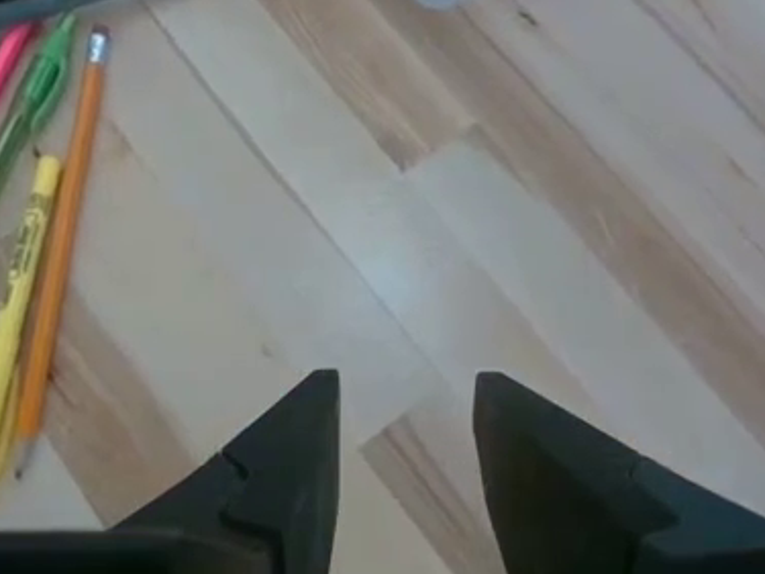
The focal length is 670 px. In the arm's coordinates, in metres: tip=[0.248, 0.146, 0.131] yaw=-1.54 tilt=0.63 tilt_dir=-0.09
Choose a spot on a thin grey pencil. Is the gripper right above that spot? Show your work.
Thin grey pencil: pixel (52, 3)
Going straight down, the gripper lands at: (336, 431)
Error right in the picture ~ -0.127 m
Error up in the picture ~ 0.179 m
Picture right, in the arm's axes = (cos(yaw), sin(yaw)) = (cos(-1.54), sin(-1.54)) = (0.031, -1.000)
Picture up, in the arm's axes = (-sin(yaw), cos(yaw)) = (1.000, 0.031)
Move = error right * picture right + error up * picture up = -0.127 * (0.031, -1.000) + 0.179 * (1.000, 0.031) = (0.175, 0.133) m
Target = tip + move = (0.248, 0.146) + (0.175, 0.133) = (0.423, 0.279) m
Length of the move = sqrt(0.175**2 + 0.133**2) = 0.220 m
Lined up (within 0.02 m)? 0.220 >= 0.02, so no
